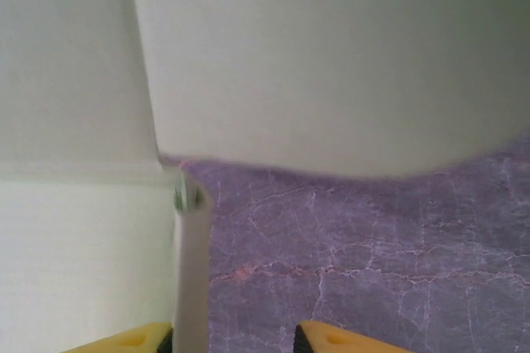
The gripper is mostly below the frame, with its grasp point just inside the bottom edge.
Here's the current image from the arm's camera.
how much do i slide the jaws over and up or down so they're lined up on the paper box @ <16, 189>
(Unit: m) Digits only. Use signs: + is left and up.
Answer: (+0.092, +0.010)
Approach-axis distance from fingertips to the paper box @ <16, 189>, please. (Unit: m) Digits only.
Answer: 0.070
